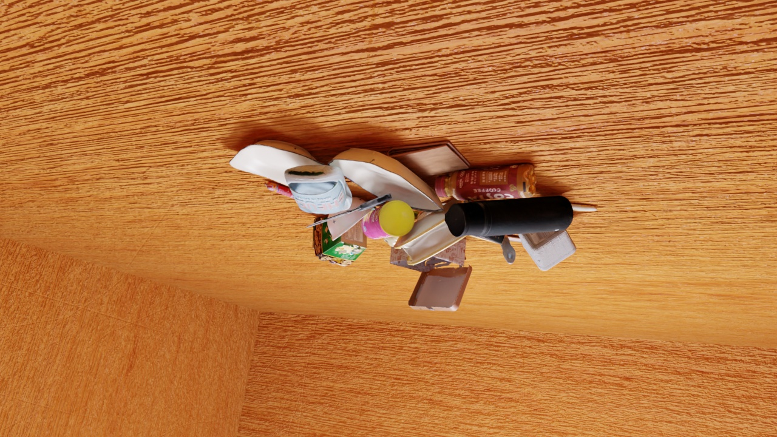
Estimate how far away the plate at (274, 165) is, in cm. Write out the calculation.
Opposite edges: (230, 161), (319, 163)
True size across the line of sight ~ 16.7 cm
Apparent size = sqrt((319 - 230)**2 + (163 - 161)**2) = 89 px
Focal length ~ 560 px
Distance from the camera = focal length * true size / apparent size = 560 * 16.7 / 89 = 105.1 cm
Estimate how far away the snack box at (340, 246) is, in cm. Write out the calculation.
Opposite edges: (312, 243), (366, 243)
True size across the line of sight ~ 13.5 cm
Apparent size = 366 - 312 = 54 px
Distance from the camera = focal length * true size / apparent size = 560 * 13.5 / 54 = 140.0 cm
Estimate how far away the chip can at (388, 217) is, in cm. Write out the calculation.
Opposite edges: (361, 221), (414, 221)
True size across the line of sight ~ 11.2 cm
Apparent size = 414 - 361 = 53 px
Distance from the camera = focal length * true size / apparent size = 560 * 11.2 / 53 = 118.3 cm
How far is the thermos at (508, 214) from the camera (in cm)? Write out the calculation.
Opposite edges: (445, 221), (573, 212)
True size across the line of sight ~ 23.8 cm
Apparent size = sqrt((573 - 445)**2 + (221 - 212)**2) = 128 px
Distance from the camera = focal length * true size / apparent size = 560 * 23.8 / 128 = 104.1 cm
